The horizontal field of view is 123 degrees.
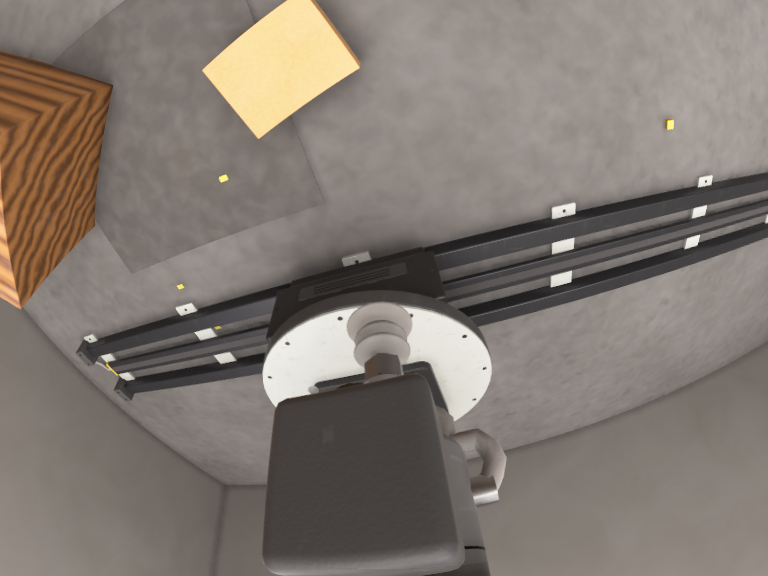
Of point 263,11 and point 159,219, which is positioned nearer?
point 263,11

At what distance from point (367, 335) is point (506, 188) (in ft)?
2.099

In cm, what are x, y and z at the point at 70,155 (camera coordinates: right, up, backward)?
(-56.5, 23.9, -43.7)

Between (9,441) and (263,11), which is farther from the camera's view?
(9,441)

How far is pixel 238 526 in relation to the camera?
144.2 cm

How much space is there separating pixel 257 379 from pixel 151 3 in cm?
99.8

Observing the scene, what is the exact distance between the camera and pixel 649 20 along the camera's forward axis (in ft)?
1.386

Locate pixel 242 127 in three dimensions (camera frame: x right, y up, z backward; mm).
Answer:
(-253, 287, -561)

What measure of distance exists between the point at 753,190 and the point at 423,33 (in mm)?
1018

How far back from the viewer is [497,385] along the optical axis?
3.607 feet

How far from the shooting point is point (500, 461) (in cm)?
8.2

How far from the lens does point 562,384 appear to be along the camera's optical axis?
1.138m

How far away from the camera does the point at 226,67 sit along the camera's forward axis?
399 millimetres

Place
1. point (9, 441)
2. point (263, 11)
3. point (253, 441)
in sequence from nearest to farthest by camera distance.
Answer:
point (263, 11)
point (9, 441)
point (253, 441)

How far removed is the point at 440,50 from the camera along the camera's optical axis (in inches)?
19.72

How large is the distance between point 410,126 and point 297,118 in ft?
0.655

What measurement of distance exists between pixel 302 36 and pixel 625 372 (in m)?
1.452

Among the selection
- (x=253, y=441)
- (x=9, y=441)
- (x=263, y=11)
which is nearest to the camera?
(x=263, y=11)

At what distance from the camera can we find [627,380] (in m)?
1.185

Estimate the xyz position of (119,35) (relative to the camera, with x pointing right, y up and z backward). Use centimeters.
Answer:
(-48.1, 45.9, -40.7)

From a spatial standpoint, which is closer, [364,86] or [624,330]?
[364,86]

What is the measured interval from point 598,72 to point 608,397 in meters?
1.264

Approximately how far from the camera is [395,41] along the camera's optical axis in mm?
490
